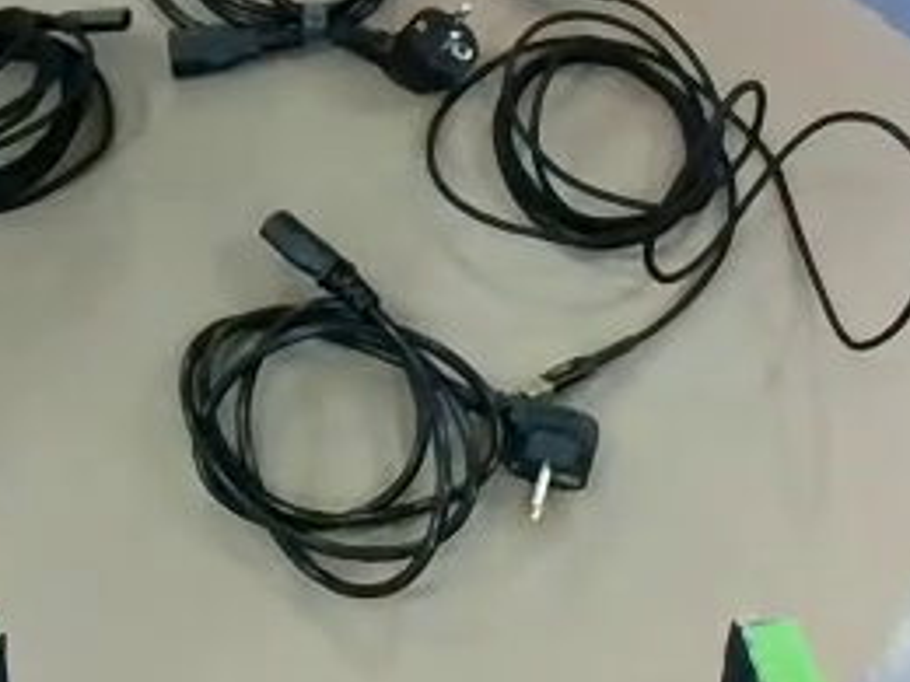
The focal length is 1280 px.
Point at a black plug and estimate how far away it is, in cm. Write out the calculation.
Position in the image: (551, 445)
Endpoints: (505, 458), (593, 458)
Size in pixels = 593 − 505 = 88 px
Real size ≈ 3.7 cm
Depth = focal length × real size ÷ size in pixels = 1280 × 3.7 ÷ 88 = 53.8 cm
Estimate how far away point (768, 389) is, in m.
0.565
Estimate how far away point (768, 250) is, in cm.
59.1
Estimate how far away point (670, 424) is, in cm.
55.6
